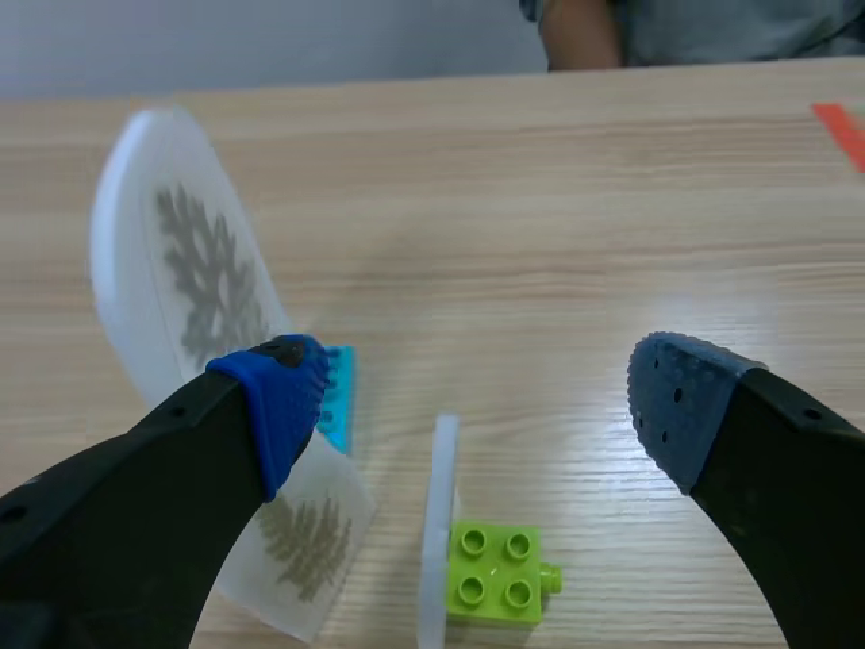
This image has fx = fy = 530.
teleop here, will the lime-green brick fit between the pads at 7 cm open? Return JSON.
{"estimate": true}

